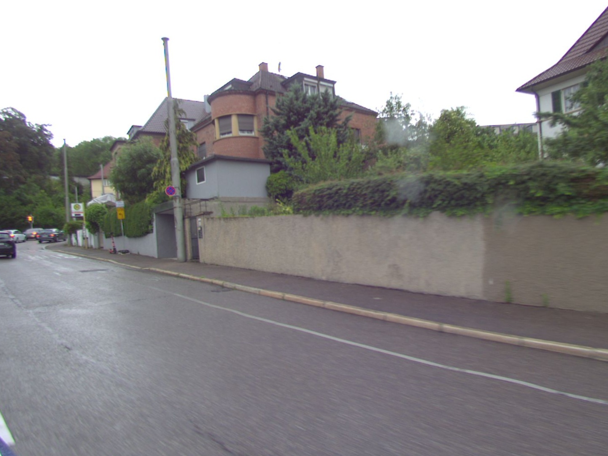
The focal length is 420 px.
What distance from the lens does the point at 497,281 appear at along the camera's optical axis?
8.23 meters

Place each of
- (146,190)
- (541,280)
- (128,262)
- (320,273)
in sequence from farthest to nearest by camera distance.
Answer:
(146,190) > (128,262) > (320,273) > (541,280)

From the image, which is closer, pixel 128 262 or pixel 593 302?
pixel 593 302

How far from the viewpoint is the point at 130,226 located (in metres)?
24.0

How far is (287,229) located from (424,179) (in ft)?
16.3

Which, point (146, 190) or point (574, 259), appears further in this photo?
point (146, 190)

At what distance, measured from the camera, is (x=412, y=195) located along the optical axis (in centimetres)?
949

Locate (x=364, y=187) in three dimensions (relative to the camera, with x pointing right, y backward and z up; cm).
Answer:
(153, -1054, 98)

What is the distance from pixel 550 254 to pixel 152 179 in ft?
66.2

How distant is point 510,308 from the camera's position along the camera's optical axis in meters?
7.95

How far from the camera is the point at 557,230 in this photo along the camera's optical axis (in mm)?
7631

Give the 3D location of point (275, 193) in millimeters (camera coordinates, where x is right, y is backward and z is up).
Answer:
(-1410, -21546, 1705)

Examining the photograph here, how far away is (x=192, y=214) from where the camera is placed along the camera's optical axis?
19.4 m

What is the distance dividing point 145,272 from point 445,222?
1266 cm

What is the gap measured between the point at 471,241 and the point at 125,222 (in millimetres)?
21298

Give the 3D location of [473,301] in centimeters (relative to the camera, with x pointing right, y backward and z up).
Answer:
(348, -845, -146)

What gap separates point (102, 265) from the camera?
2104cm

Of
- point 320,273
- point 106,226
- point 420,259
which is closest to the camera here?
point 420,259

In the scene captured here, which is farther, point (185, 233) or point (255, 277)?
point (185, 233)

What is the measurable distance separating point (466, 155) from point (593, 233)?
3.30 metres

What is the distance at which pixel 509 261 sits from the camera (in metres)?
8.10

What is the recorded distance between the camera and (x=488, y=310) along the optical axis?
8006mm

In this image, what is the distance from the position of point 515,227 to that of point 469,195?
111 cm
